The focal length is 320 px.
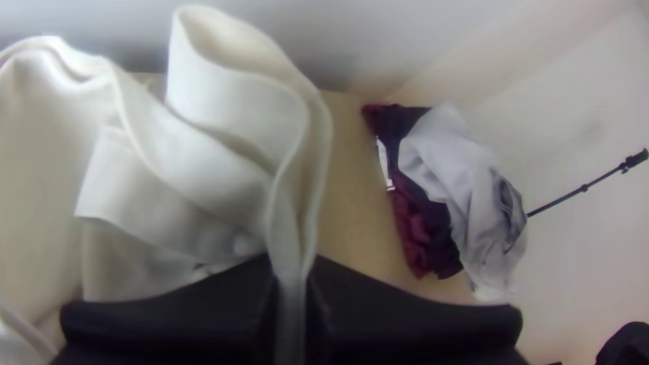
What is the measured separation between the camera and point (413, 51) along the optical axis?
72.5 cm

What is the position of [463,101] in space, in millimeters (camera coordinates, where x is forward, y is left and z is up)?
(1396, -661, 374)

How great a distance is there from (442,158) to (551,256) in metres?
1.445

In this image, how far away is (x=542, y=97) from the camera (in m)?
1.376

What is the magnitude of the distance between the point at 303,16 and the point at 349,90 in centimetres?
36.5

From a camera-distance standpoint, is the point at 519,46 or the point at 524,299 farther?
the point at 524,299

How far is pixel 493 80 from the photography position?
1247 mm

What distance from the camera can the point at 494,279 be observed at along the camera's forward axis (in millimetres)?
404

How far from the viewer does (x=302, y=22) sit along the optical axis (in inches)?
18.16

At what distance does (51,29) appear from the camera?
0.232 metres

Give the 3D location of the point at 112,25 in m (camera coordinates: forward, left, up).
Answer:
(0.287, 0.245, 0.186)

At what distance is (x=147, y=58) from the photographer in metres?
0.371

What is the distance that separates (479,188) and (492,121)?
1.398 meters

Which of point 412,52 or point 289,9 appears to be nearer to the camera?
point 289,9

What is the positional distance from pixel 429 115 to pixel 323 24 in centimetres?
22.5

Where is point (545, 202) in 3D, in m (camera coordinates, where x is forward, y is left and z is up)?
(1.396, -1.157, -0.110)

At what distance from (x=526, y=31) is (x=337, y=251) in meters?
1.027

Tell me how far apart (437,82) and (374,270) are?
84.5cm

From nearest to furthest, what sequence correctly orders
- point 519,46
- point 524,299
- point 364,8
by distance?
point 364,8 → point 519,46 → point 524,299

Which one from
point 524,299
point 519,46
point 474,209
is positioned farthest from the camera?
point 524,299

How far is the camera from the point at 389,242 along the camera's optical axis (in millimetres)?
417

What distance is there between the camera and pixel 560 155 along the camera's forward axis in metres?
1.338

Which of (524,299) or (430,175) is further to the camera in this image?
(524,299)
